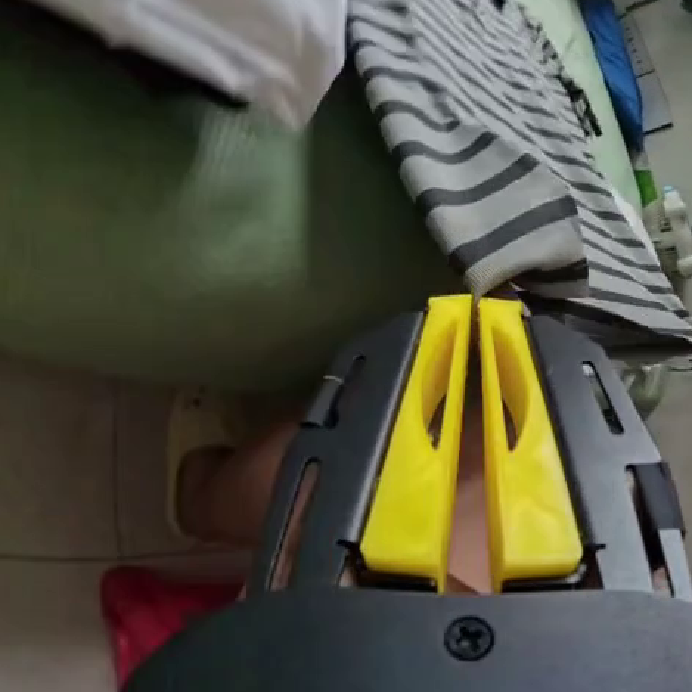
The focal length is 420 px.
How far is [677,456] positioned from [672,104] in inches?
54.39

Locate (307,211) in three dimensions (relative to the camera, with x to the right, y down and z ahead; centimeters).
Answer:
(-2.7, -8.4, 26.1)

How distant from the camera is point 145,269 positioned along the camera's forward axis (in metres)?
0.226

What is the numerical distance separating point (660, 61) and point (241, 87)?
1.938m

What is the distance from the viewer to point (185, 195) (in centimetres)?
22.4

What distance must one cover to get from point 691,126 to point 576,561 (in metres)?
1.799

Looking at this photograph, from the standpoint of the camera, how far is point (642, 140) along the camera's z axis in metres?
1.166

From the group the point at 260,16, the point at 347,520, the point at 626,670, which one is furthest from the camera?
the point at 260,16

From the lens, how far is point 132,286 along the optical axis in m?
0.227

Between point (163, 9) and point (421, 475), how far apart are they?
0.207m

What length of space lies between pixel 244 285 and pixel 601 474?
22.7 cm

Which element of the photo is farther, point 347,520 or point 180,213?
point 180,213

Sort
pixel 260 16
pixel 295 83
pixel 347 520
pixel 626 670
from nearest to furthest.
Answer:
pixel 626 670
pixel 347 520
pixel 260 16
pixel 295 83

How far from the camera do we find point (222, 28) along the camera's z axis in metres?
0.166

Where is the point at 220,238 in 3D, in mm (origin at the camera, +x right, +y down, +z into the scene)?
(-75, -61, 240)

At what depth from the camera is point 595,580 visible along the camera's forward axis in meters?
0.054

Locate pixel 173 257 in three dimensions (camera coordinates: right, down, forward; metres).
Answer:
(-0.100, -0.048, 0.231)

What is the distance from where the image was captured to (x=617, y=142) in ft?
3.372

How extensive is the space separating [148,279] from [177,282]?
17mm

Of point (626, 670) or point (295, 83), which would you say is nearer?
point (626, 670)

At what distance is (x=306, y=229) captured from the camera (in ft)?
0.858

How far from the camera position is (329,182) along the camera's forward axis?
0.263 meters
